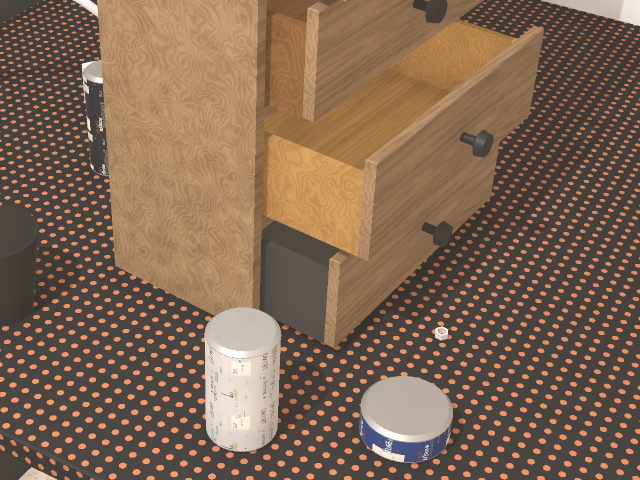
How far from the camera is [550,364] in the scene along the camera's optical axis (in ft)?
3.929

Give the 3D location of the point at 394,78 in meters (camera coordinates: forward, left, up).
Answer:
(1.373, -0.086, 0.186)

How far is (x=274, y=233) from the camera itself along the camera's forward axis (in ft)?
4.355

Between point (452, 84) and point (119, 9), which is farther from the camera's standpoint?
point (452, 84)

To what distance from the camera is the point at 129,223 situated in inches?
48.86

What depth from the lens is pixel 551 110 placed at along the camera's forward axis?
5.279 feet

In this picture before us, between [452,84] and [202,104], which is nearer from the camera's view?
[202,104]

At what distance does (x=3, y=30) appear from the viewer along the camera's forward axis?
1719 mm

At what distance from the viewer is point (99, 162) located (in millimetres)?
1415

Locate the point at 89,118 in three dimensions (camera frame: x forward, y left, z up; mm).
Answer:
(1388, 268, 141)

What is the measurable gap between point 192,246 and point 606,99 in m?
0.712

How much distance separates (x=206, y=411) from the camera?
1079 millimetres

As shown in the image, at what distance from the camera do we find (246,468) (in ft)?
3.499

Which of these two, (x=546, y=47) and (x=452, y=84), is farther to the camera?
(x=546, y=47)

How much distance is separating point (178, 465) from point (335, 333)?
0.680ft

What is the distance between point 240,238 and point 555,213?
1.450 feet

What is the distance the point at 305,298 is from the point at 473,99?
0.836ft
